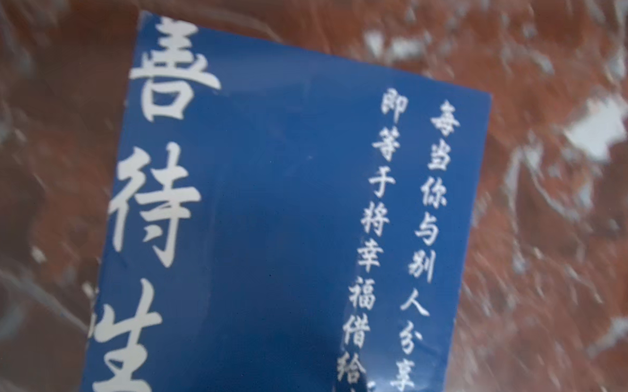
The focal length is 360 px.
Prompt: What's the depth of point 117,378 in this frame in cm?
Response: Maybe 8.8 cm.

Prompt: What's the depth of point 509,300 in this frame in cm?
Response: Maybe 10.8 cm.

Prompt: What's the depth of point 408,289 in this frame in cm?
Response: Maybe 10.2 cm.

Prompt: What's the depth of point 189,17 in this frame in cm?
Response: Maybe 9.8 cm.

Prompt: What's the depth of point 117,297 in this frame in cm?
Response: Maybe 8.9 cm.

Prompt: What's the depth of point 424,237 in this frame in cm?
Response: Maybe 10.4 cm.

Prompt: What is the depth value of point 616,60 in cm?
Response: Around 11.8 cm.

